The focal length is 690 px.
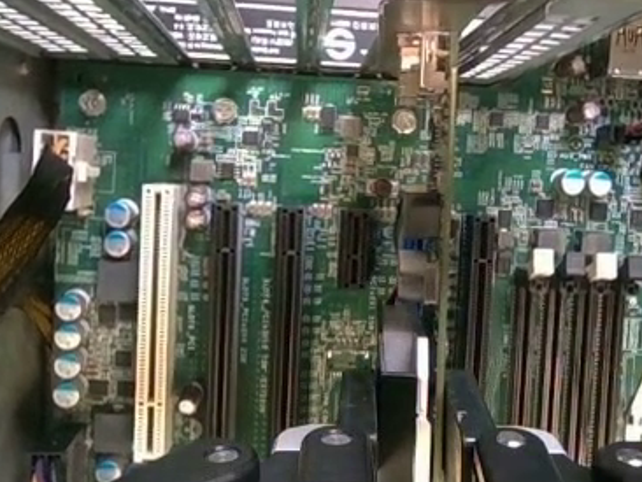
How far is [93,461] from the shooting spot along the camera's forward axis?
8.89 inches

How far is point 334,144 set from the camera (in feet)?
0.740

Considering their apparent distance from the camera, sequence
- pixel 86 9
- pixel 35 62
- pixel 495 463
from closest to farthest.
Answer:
1. pixel 495 463
2. pixel 86 9
3. pixel 35 62

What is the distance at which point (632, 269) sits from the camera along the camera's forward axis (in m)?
0.212

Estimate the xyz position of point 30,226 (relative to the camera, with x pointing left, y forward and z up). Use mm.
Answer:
(66, 159, 3)

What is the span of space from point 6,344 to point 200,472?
0.438 feet

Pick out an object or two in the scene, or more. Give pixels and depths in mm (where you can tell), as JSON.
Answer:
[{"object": "motherboard", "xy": [320, 162], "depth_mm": 226}, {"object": "gpu", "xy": [402, 293]}]

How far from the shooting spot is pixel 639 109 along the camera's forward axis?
0.743ft

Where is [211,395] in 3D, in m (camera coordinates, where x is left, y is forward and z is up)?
(0.035, 0.225, -0.049)

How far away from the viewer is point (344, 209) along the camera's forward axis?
22.3cm

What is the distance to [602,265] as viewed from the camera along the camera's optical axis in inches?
8.36

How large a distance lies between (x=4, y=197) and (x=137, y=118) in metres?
0.046

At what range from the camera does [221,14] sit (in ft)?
0.494

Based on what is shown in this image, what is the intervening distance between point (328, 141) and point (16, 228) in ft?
0.336

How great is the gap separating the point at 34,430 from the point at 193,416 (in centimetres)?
5.6

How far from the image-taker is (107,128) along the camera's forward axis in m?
0.223

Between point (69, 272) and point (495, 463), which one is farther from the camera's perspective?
point (69, 272)
